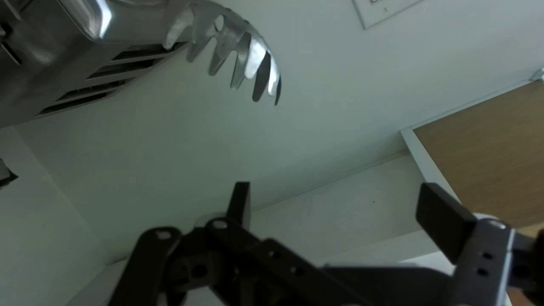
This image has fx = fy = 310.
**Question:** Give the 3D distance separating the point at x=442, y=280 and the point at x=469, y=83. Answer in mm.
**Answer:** Around 516 millimeters.

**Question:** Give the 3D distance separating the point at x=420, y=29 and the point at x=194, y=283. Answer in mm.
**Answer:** Around 519 millimeters.

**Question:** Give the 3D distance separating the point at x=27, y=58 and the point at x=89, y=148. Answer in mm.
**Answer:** Around 431 millimeters.

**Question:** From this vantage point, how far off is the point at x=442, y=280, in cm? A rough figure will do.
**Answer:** Around 9 centimeters.

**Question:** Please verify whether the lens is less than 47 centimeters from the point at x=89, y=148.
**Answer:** No.

